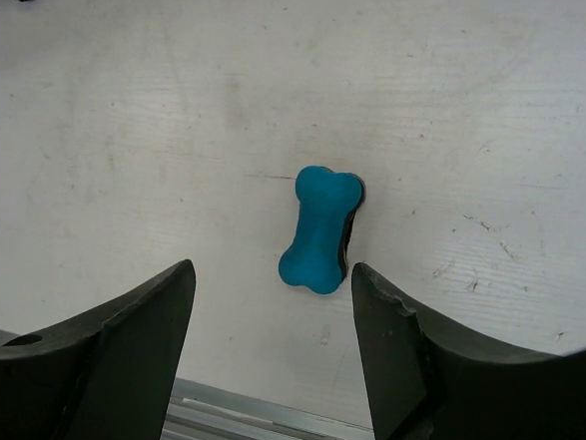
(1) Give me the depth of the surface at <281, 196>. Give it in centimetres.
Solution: about 25.2 centimetres
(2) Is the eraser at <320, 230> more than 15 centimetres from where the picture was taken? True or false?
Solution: true
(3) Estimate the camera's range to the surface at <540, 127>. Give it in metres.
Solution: about 0.208 metres
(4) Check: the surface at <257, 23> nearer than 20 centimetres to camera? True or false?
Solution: false
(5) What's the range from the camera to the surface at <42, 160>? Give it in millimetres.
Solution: about 304 millimetres
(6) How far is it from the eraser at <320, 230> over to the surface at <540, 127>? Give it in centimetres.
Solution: about 13.0 centimetres
